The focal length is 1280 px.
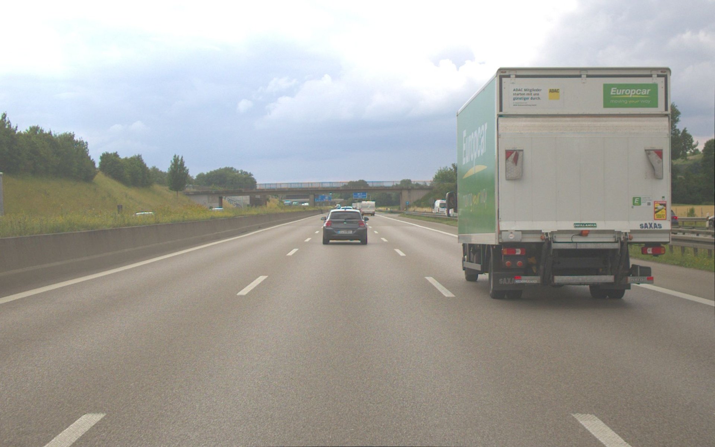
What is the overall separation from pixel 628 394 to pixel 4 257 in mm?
14751

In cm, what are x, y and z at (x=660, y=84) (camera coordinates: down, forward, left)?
(-182, 1733, -415)

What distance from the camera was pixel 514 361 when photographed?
40.8 ft

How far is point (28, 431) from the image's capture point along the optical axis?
8.61m

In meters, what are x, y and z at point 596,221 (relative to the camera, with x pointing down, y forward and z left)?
(0.04, 17.24, -3.26)

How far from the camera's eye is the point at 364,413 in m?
9.29

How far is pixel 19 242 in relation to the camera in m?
23.5

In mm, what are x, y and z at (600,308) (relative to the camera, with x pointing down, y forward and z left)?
(1304, 18663, -3596)

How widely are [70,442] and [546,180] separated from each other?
10.3 m

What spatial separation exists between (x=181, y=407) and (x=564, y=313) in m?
9.32

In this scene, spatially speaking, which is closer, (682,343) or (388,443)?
(388,443)

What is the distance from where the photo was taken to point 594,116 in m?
17.3

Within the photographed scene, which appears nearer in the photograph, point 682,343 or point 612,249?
point 682,343

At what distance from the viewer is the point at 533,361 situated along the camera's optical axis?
40.4 ft

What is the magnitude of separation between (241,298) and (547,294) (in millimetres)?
4805

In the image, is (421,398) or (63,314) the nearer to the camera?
(421,398)

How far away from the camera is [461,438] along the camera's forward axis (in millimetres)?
8336

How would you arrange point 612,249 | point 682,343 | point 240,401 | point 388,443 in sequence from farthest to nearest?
point 612,249, point 682,343, point 240,401, point 388,443

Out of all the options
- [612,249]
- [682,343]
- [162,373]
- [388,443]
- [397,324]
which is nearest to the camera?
[388,443]

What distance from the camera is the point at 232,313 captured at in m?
17.6

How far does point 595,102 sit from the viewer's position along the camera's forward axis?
17.3 metres

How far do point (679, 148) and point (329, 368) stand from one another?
7.51 metres

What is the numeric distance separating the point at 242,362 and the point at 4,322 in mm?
5289
